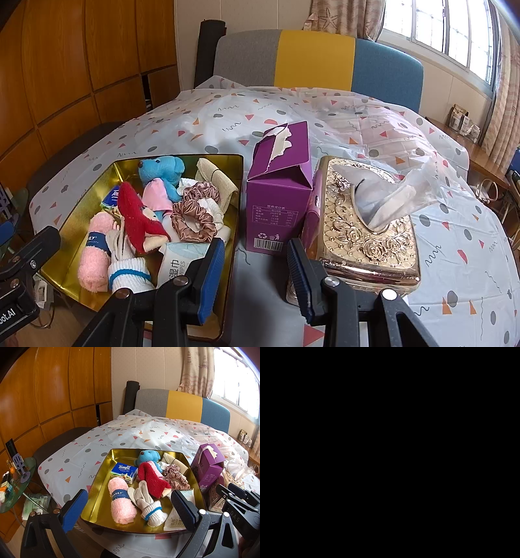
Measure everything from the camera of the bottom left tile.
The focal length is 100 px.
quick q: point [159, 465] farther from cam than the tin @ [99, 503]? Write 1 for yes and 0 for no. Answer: 1
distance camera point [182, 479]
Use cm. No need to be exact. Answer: Approximately 24 cm.
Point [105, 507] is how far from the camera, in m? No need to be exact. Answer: That's 0.23 m.
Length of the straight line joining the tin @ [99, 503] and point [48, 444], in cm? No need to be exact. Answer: I'd say 68 cm.
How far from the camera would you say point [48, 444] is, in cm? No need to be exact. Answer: The depth is 58 cm.
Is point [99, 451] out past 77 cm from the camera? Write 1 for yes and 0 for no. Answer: 0
